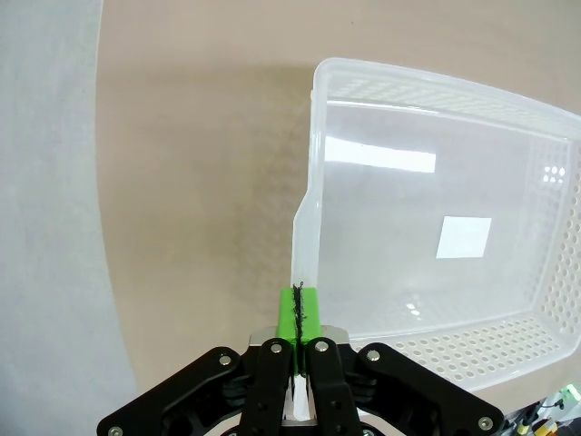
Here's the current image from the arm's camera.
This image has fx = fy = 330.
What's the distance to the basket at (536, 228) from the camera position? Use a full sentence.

From the viewpoint of this photo, the basket at (536, 228) is 25.0cm away.

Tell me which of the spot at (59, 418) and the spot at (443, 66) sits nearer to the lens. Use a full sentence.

Between the spot at (59, 418) and the spot at (443, 66), the one more in the foreground is the spot at (443, 66).

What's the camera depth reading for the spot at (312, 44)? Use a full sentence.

The z-distance from the camera to the spot at (312, 44) is 18.9cm.

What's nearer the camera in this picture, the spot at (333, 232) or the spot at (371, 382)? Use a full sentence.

The nearer to the camera, of the spot at (333, 232) and the spot at (371, 382), is the spot at (371, 382).

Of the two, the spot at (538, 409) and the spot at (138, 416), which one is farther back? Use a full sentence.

Of the spot at (538, 409) and the spot at (138, 416), the one with the larger depth is the spot at (538, 409).

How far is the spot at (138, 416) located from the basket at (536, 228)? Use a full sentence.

Measured point to point, the spot at (138, 416) and the basket at (536, 228) are 33.0cm apart.

